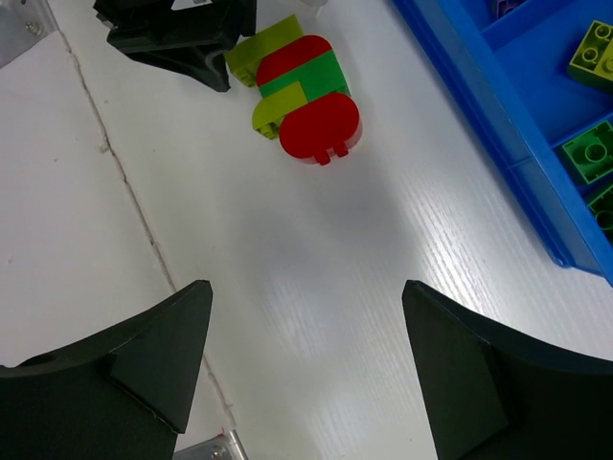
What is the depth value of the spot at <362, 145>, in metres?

0.304m

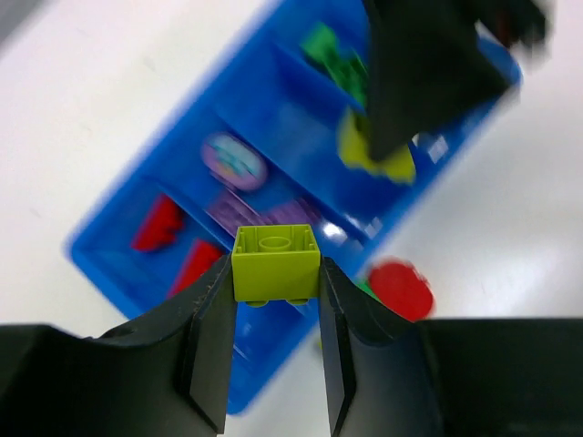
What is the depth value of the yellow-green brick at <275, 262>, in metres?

0.127m

